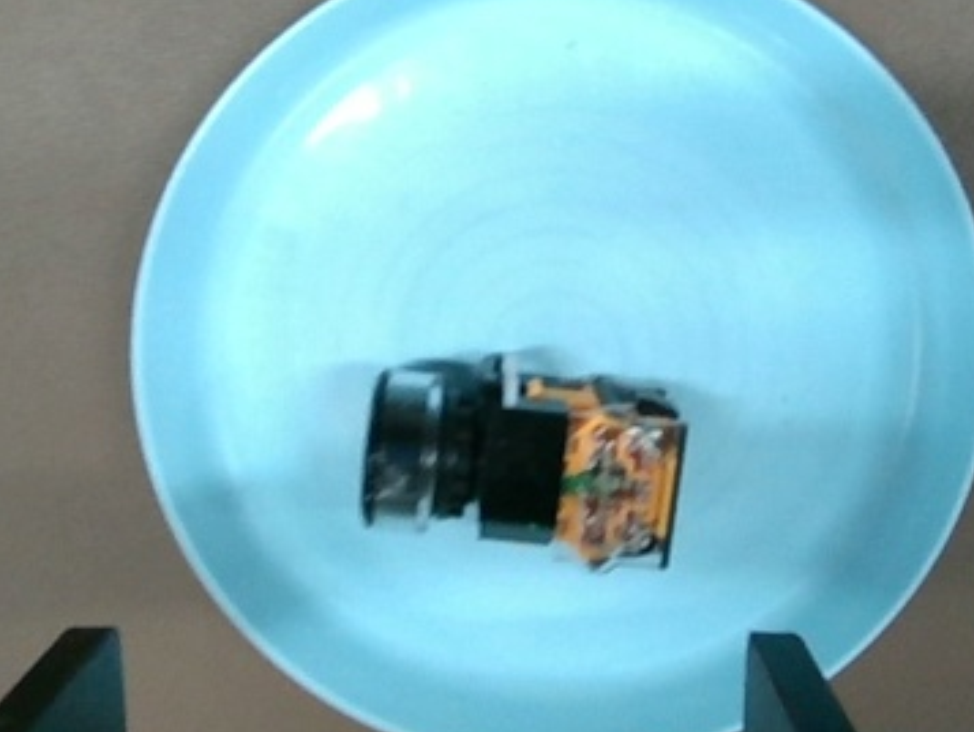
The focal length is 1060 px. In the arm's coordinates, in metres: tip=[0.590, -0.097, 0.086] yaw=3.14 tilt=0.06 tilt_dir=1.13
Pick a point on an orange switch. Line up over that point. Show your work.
Orange switch: at (563, 476)
Going straight down, the gripper lands at: (465, 504)
Error right in the picture: about 0.022 m
Error up in the picture: about 0.015 m
Picture right, in the arm's axes = (cos(yaw), sin(yaw)) = (cos(3.14), sin(3.14)) = (-1.000, 0.002)
Picture up, in the arm's axes = (-sin(yaw), cos(yaw)) = (-0.002, -1.000)
Move = error right * picture right + error up * picture up = 0.022 * (-1.000, 0.002) + 0.015 * (-0.002, -1.000) = (-0.022, -0.015) m
New position = tip + move = (0.590, -0.097) + (-0.022, -0.015) = (0.568, -0.112) m
Distance to move = sqrt((-0.022)^2 + (-0.015)^2) = 0.027 m
Lined up already (within 0.02 m)? 0.027 >= 0.02, so no
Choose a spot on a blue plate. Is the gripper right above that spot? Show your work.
Blue plate: at (822, 173)
Going straight down, the gripper lands at: (465, 504)
Error right in the picture: about 0.081 m
Error up in the picture: about 0.075 m
Picture right, in the arm's axes = (cos(yaw), sin(yaw)) = (cos(3.14), sin(3.14)) = (-1.000, 0.002)
Picture up, in the arm's axes = (-sin(yaw), cos(yaw)) = (-0.002, -1.000)
Move = error right * picture right + error up * picture up = 0.081 * (-1.000, 0.002) + 0.075 * (-0.002, -1.000) = (-0.081, -0.075) m
New position = tip + move = (0.590, -0.097) + (-0.081, -0.075) = (0.509, -0.172) m
Distance to move = sqrt((-0.081)^2 + (-0.075)^2) = 0.110 m
Lined up (within 0.02 m)? 0.110 >= 0.02, so no
